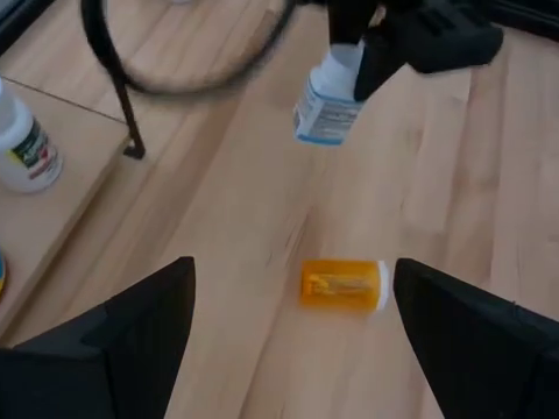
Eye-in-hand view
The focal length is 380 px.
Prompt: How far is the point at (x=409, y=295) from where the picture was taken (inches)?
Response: 3.9 in

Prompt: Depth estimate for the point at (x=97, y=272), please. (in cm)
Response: 32.6 cm

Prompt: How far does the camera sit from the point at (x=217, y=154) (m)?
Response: 0.394 m

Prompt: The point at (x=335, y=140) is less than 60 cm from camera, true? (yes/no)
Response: yes

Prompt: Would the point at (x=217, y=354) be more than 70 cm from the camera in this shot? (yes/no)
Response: no

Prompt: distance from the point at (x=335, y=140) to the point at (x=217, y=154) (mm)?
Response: 123 mm

